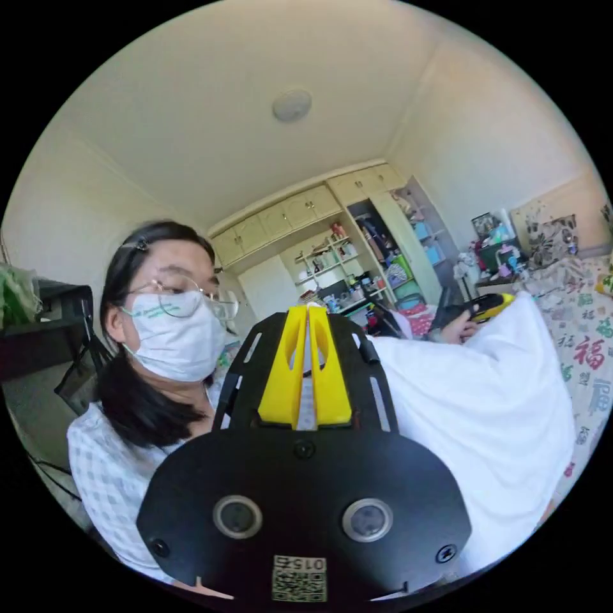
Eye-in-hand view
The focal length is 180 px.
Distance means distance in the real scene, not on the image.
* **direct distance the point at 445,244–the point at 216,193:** 3.4 meters
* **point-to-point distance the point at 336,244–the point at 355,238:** 0.3 meters
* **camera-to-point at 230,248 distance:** 2.5 meters
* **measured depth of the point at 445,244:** 2.2 meters
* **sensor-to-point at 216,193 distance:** 1.8 meters
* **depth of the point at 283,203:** 2.4 meters
